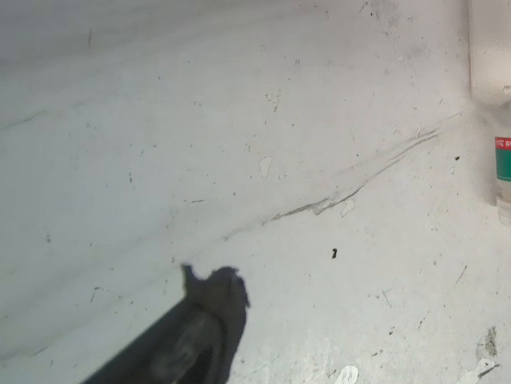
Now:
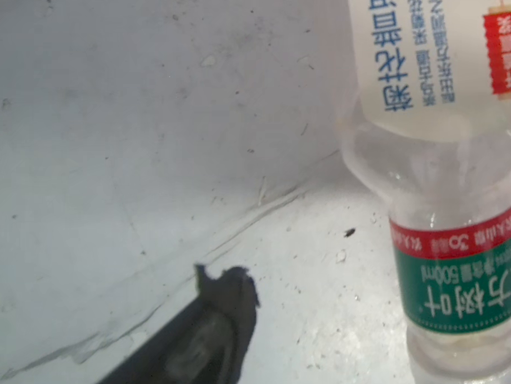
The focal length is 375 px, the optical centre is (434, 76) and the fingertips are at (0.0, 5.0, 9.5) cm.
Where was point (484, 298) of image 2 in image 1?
out of view
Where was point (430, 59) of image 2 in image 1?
out of view
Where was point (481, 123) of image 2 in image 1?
out of view
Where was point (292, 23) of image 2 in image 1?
[439, 47]
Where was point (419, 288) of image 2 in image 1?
out of view
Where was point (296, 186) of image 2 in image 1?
[434, 130]
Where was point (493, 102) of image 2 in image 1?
out of view
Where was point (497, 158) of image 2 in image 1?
out of view
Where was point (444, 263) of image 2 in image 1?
out of view
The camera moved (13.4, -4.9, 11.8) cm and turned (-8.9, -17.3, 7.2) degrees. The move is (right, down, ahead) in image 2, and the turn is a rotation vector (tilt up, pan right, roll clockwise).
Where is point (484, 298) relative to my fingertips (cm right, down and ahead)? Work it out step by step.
Same point in image 1: out of view, so can't triangulate
Depth ≈ 9.9 cm
Right of the camera ≈ 1.3 cm
Down from the camera ≈ 5.5 cm
From the fingertips = (right, down, depth) - fingertips = (1.3, 5.5, 9.9) - (0.0, 5.0, 9.5) = (1.3, 0.5, 0.4) cm
Would closing now pinch that exact spot? yes
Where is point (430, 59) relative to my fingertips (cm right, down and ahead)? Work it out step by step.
Same point in image 1: out of view, so can't triangulate
Depth ≈ 8.4 cm
Right of the camera = (x - centre x) * depth / focal length = (430 - 434) * 8.4 / 375 = -0.1 cm
Down from the camera = (y - centre y) * depth / focal length = (59 - 76) * 8.4 / 375 = -0.4 cm
From the fingertips = (right, down, depth) - fingertips = (-0.1, -0.4, 8.4) - (0.0, 5.0, 9.5) = (-0.1, -5.4, -1.1) cm
Would closing now pinch that exact spot? no
